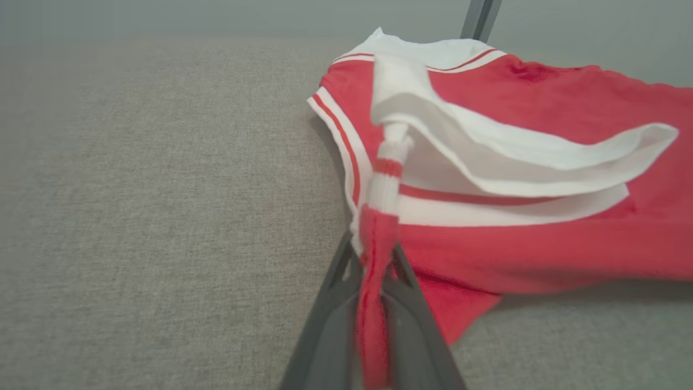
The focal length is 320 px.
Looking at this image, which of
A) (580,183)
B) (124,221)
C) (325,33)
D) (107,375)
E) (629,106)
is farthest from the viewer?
(325,33)

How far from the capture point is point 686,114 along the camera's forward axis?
0.234 m

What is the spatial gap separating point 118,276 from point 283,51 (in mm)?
233

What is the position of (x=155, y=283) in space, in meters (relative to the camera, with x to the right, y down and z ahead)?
(-0.078, 0.036, 0.136)

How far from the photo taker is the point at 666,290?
0.468 feet

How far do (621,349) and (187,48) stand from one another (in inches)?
14.51

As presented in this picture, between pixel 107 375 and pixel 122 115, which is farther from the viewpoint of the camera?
pixel 122 115

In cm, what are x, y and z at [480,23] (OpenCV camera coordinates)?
(26.4, -33.9, 62.6)

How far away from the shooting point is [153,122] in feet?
0.692

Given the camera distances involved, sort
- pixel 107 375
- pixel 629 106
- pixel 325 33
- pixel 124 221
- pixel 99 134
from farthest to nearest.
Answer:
pixel 325 33, pixel 629 106, pixel 99 134, pixel 124 221, pixel 107 375

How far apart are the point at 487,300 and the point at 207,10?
63.1 cm

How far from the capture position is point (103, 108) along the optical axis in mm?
222

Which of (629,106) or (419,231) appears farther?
(629,106)

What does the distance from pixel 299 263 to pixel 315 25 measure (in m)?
0.564

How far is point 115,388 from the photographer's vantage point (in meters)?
0.110

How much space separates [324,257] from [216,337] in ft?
0.172

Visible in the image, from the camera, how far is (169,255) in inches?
5.72

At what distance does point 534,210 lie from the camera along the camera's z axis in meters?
0.138

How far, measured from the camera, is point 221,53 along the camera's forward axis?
0.294 meters

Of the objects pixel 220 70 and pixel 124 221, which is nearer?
pixel 124 221

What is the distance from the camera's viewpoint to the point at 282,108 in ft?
0.743

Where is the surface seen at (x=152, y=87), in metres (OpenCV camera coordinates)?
(-0.136, -0.076, 0.243)

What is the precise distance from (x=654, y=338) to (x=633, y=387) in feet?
0.095
